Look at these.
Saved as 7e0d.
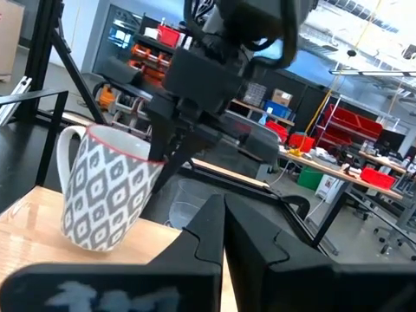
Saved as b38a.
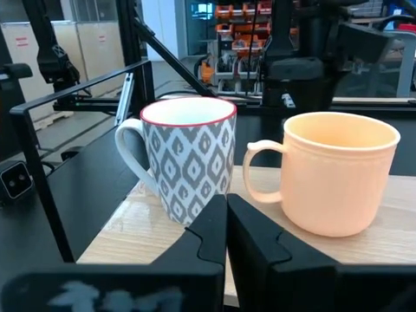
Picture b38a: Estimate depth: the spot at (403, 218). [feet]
0.9 feet
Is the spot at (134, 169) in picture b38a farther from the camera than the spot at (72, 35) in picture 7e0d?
no
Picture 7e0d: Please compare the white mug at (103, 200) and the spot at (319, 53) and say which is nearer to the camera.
the white mug at (103, 200)
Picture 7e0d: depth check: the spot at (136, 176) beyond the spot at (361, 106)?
no
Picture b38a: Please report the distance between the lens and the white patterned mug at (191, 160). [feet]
0.7 feet
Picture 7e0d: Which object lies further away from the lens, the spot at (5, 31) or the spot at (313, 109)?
the spot at (313, 109)
